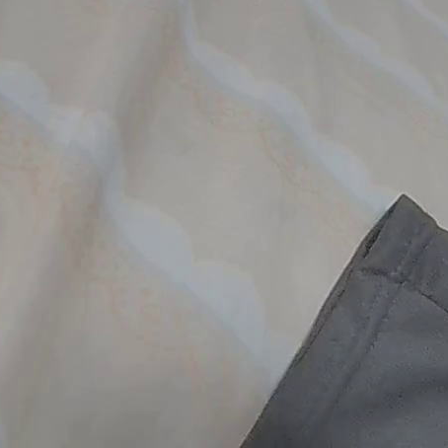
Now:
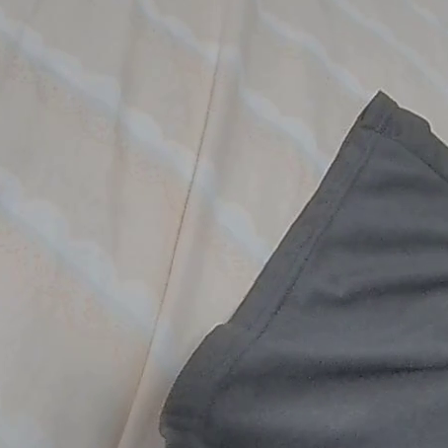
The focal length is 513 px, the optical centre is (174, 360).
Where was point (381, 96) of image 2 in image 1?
[406, 204]
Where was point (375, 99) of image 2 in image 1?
[394, 210]
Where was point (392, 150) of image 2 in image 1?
[418, 316]
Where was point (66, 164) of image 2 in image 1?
out of view
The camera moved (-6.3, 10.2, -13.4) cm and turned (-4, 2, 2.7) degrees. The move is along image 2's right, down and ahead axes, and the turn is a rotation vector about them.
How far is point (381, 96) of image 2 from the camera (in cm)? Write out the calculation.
In image 1: (406, 204)
Lens distortion: too large to triangulate
Estimated depth ≈ 30.1 cm
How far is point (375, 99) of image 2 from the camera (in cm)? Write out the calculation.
In image 1: (394, 210)
Lens distortion: too large to triangulate
Estimated depth ≈ 29.9 cm
